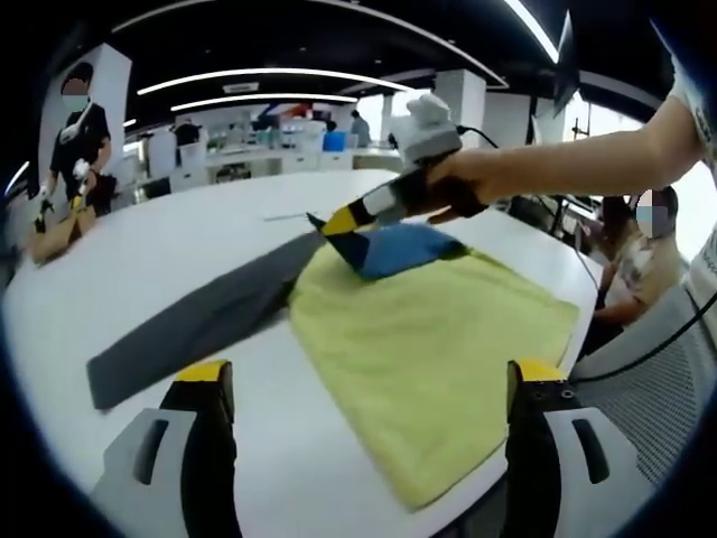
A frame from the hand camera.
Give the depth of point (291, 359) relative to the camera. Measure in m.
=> The camera is 0.198 m from point (291, 359).
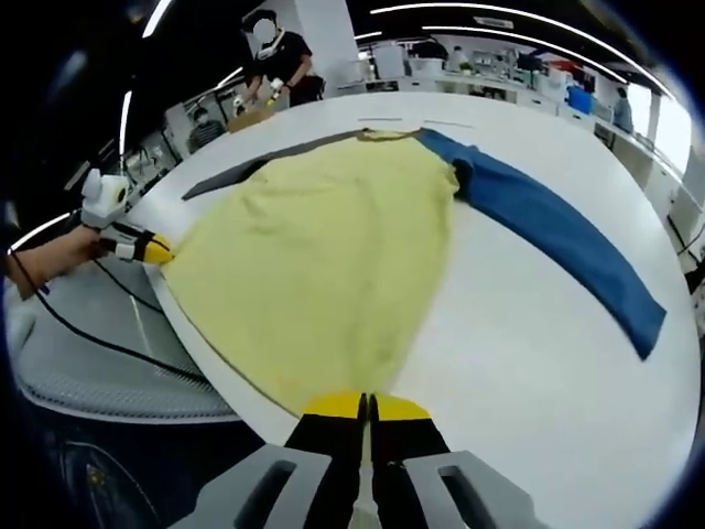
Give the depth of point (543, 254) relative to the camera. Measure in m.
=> The camera is 0.154 m from point (543, 254).
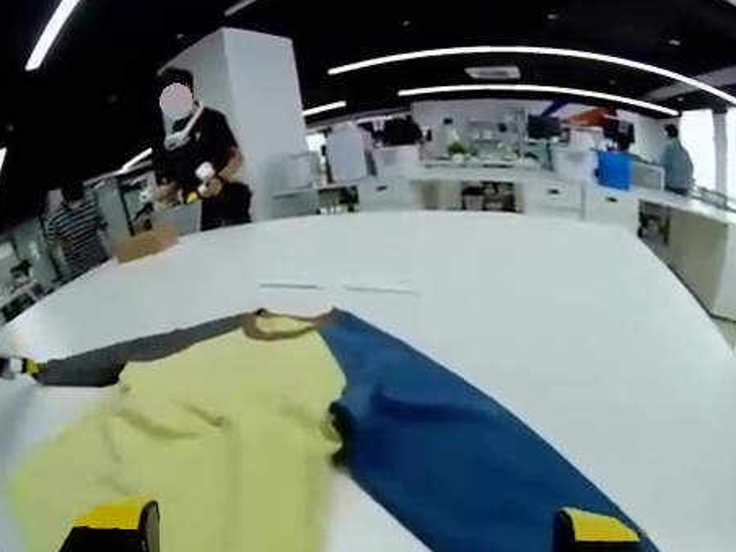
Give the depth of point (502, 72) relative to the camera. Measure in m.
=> The camera is 5.120 m from point (502, 72).
